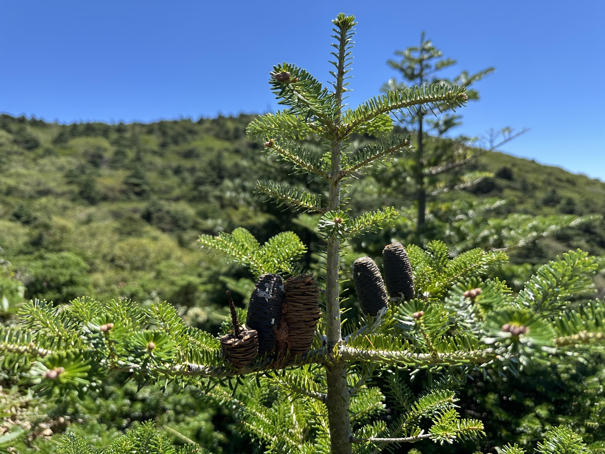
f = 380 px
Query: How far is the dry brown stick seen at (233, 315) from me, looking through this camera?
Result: 29 cm
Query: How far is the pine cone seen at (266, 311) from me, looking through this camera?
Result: 30 cm
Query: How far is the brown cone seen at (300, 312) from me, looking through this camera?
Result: 30 cm
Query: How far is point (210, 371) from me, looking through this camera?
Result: 29 cm
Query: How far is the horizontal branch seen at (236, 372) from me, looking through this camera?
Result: 30 cm
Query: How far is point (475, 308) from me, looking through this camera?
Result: 24 cm
